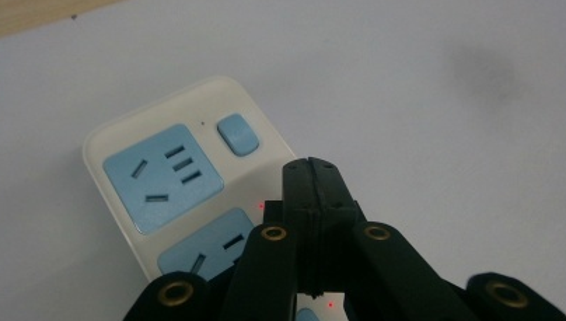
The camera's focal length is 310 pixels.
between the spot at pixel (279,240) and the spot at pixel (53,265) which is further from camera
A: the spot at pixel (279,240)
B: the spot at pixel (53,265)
B
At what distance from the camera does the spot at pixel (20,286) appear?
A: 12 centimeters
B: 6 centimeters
A
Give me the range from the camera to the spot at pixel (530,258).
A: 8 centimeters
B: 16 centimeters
B
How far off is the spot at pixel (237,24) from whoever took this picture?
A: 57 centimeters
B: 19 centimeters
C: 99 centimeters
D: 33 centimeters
B
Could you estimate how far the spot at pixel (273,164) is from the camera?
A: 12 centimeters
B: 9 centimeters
A
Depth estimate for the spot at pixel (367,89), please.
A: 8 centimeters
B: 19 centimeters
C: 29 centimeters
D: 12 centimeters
B
